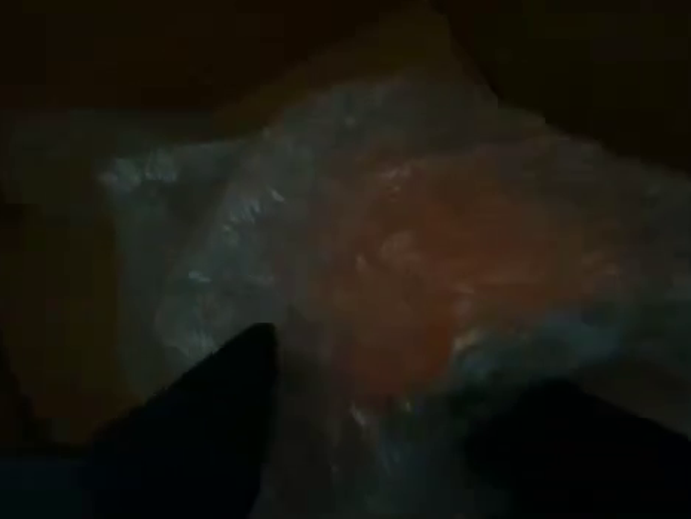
How far is the surface at 15,491 from the surface at 507,374 (millimetres)? Leave out the unit. Answer: 69
distance from the surface at 272,338 to the surface at 486,420 (millimetres)? Leave out the unit. Answer: 42
which one closer to camera, the surface at 507,374 or the surface at 15,491? Answer: surface at 15,491
What's the depth of the surface at 486,420 in this frame (millimetres)? Leave out the unit. Answer: 83
Find the distance between the surface at 158,402 and the camera. (in millimetres) Leave out the unit. Answer: 65
Is the surface at 272,338 in excess of 40 mm from the lens? Answer: yes
